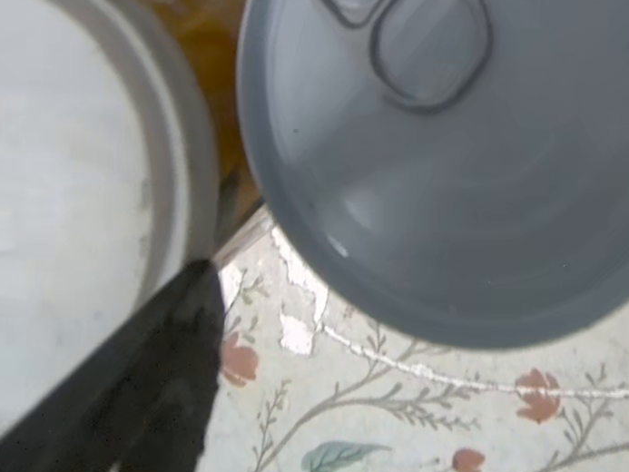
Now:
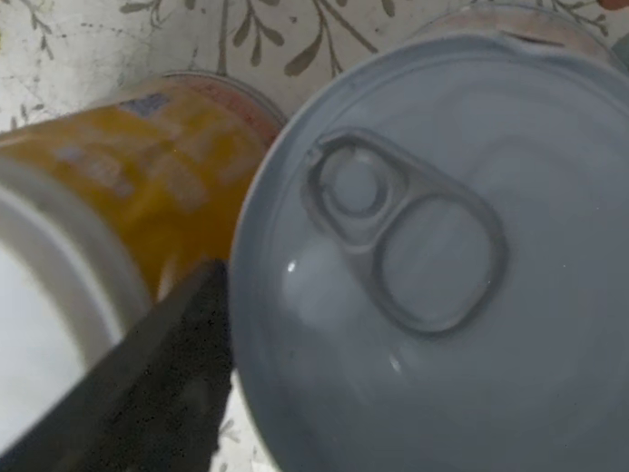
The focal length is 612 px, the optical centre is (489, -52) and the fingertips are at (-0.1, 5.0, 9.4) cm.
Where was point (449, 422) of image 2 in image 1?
[440, 190]
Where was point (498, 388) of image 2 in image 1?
[485, 158]
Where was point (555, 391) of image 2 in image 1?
[538, 161]
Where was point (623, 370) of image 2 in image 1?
[601, 141]
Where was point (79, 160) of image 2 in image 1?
out of view
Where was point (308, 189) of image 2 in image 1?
out of view
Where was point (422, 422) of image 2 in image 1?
[416, 190]
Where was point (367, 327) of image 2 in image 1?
[363, 103]
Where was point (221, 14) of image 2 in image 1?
out of view
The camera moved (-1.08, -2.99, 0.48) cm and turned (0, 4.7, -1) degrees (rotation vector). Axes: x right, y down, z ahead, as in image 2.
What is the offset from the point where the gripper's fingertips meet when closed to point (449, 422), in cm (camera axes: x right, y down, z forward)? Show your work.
Same point in image 1: (440, 190)
Lens distortion: small
Corrected for the turn = (440, 190) rotated by (0, -4.7, 1) degrees = (385, 191)
Disparity in y = 191 - 422 = -231 px
Pixels from centre = 191 - (-52) = 243 px
Depth = (focal length · move down - pixels from centre · move ahead) / disparity = (612 · (-2.99) - 243 · 0.48) / (-231) = (-1829.88 - 116.64) / (-231) = -1946.52 / (-231) = 8.4 cm
Right of the camera ≈ -0.5 cm
Down from the camera ≈ 6.1 cm
Offset = (right, down, depth) - fingertips = (-0.5, 6.1, 8.4) - (-0.1, 5.0, 9.4) = (-0.4, 1.1, -1.0) cm
Between the fingers? yes
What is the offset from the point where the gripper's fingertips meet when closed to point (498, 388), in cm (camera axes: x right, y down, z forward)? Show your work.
Same point in image 1: (485, 158)
Lens distortion: small
Corrected for the turn = (485, 158) rotated by (0, -4.7, 1) degrees = (431, 158)
Disparity in y = 158 - 388 = -230 px
Pixels from centre = 158 - (-52) = 210 px
Depth = (focal length · move down - pixels from centre · move ahead) / disparity = (612 · (-2.99) - 210 · 0.48) / (-230) = (-1829.88 - 100.8) / (-230) = -1930.68 / (-230) = 8.4 cm
Right of the camera ≈ 0.1 cm
Down from the camera ≈ 5.7 cm
Offset = (right, down, depth) - fingertips = (0.1, 5.7, 8.4) - (-0.1, 5.0, 9.4) = (0.2, 0.7, -1.0) cm
Between the fingers? yes
